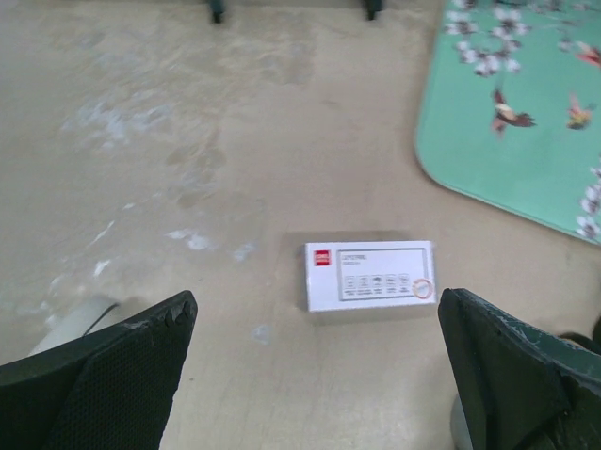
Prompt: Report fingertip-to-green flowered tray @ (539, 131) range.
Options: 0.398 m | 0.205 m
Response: 0.398 m

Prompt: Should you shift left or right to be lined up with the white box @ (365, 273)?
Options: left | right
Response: right

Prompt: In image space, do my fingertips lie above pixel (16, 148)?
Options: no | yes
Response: no

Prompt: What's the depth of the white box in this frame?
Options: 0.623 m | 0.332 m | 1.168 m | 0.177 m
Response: 0.332 m

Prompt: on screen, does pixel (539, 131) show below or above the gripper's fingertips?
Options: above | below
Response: above

